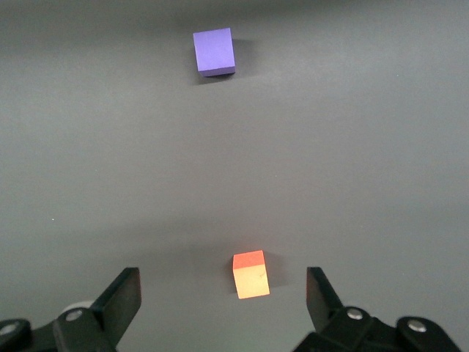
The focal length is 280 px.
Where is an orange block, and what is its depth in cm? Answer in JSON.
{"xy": [250, 275], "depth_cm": 53.3}
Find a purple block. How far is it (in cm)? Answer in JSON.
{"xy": [215, 51], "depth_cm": 46.2}
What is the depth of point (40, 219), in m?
0.58
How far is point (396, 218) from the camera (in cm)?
56.9
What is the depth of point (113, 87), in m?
0.53
